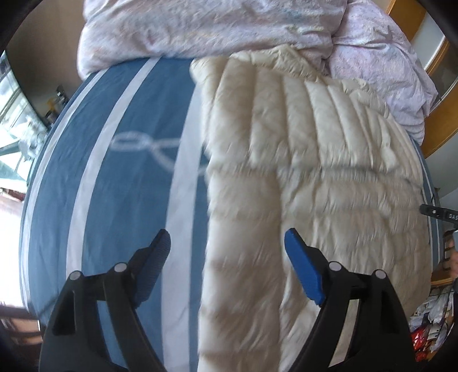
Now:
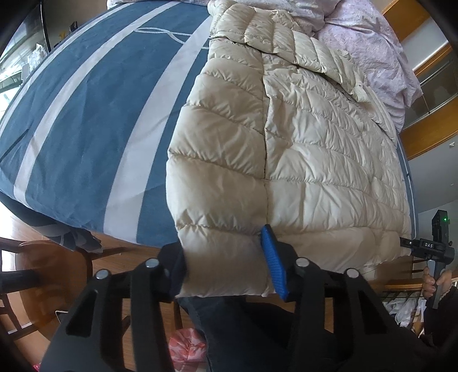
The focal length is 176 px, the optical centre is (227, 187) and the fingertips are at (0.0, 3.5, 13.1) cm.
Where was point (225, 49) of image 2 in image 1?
[229, 195]
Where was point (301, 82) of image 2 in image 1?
[327, 207]
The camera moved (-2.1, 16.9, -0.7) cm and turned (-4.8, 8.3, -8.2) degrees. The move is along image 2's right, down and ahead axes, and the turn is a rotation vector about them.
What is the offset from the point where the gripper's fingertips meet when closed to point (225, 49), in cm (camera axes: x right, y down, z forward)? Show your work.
Match in image 1: (229, 195)
Lens distortion: too large to triangulate
Estimated depth ≈ 17.6 cm
Right of the camera ≈ -0.3 cm
Down from the camera ≈ -17.8 cm
Offset = (right, down, depth) − fingertips = (-0.3, -17.8, 17.6) − (0.0, 3.5, 13.1) = (-0.3, -21.3, 4.5) cm
Between the fingers? no
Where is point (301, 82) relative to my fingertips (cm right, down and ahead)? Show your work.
Match in image 1: (327, 207)
Lens distortion: too large to triangulate
Estimated depth ≈ 20.1 cm
Right of the camera ≈ 10.4 cm
Down from the camera ≈ -14.8 cm
Offset = (right, down, depth) − fingertips = (10.4, -14.8, 20.1) − (0.0, 3.5, 13.1) = (10.4, -18.3, 7.0) cm
Between the fingers? no
